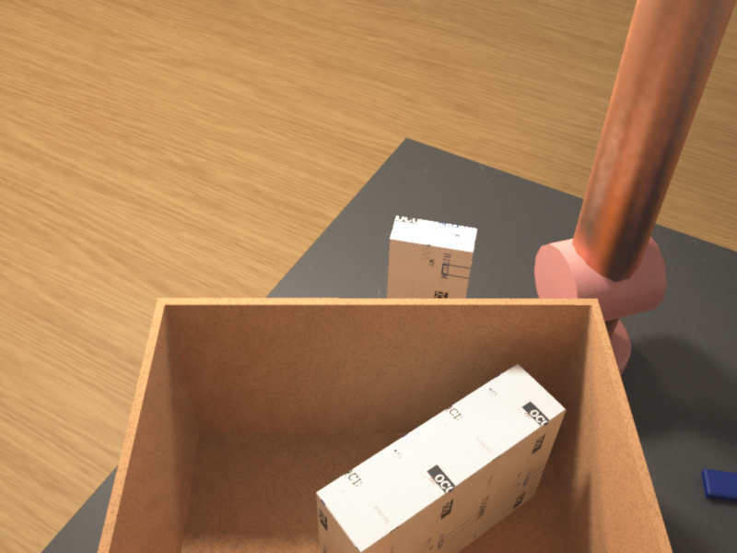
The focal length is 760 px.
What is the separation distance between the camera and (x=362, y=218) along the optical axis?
1085mm

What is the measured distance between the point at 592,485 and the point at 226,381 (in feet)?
1.199

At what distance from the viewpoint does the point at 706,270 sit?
40.39 inches

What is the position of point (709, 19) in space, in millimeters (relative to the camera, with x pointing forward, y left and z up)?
(580, -262, 197)

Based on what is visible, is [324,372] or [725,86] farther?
[725,86]

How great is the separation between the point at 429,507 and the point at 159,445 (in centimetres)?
24.1

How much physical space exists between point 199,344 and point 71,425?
0.998 meters

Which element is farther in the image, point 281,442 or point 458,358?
point 281,442

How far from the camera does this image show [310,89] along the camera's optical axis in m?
2.441

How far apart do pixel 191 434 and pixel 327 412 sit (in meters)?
0.144

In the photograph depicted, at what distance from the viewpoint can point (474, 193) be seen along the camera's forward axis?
112.8 cm

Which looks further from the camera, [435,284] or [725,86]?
[725,86]

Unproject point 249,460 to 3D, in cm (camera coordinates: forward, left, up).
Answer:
(81.4, 12.9, -19.8)

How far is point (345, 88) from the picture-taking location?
2.448 m

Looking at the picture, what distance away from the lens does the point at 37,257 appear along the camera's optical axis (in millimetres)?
1903

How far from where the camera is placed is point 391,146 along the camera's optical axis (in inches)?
88.37

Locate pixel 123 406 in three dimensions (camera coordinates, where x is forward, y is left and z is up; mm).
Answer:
(1605, 520, -277)

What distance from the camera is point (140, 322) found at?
5.792ft

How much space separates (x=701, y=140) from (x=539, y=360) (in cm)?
182.7

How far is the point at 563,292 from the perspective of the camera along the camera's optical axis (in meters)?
0.800

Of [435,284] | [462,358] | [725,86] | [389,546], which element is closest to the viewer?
[389,546]

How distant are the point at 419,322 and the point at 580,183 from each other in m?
1.572

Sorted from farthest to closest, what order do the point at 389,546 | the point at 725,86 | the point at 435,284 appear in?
the point at 725,86
the point at 435,284
the point at 389,546
